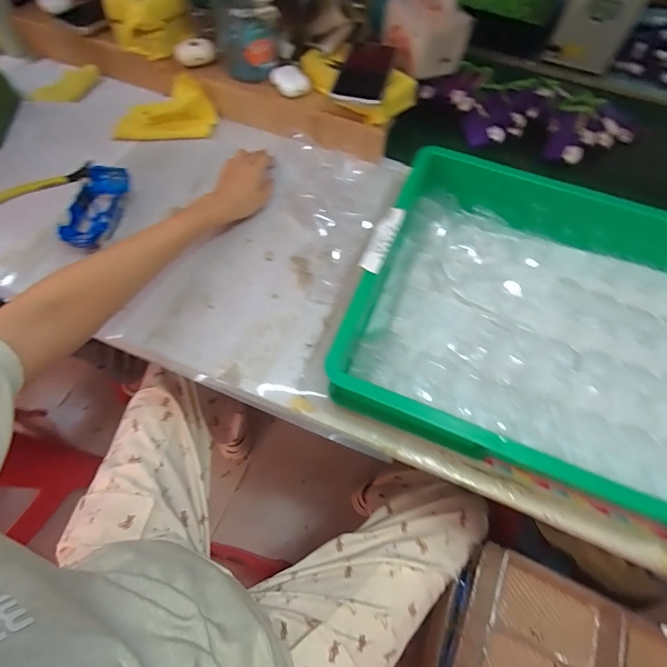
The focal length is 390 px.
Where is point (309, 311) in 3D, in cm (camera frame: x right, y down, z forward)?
(-3.0, -2.8, 49.1)

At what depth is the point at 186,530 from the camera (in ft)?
1.872

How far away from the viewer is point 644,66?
2.584ft

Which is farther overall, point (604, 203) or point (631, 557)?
point (604, 203)

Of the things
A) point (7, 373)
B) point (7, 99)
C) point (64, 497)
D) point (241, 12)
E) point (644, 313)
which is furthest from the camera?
point (64, 497)

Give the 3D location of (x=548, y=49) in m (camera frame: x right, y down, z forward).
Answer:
(0.431, -0.570, 0.772)

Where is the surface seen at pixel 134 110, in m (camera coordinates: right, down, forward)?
(-0.319, -0.358, 0.617)

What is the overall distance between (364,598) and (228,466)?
68.3cm

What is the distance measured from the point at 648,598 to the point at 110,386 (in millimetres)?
1280

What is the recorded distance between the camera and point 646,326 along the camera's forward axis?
18.71 inches

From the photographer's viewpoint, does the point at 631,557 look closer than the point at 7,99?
Yes

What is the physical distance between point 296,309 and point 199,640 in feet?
1.161

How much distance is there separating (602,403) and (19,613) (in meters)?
0.534

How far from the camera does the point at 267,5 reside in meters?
0.519

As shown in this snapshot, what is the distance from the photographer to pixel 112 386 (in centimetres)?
113.0

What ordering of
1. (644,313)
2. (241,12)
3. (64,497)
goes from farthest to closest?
1. (64,497)
2. (241,12)
3. (644,313)

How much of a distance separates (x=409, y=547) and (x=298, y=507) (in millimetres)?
574

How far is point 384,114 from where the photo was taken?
1.871 feet

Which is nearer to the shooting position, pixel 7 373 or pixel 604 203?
pixel 7 373

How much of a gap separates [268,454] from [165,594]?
2.448ft

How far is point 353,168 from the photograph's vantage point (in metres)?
0.571

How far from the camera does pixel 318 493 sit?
42.21 inches

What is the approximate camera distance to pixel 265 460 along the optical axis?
1.122 m
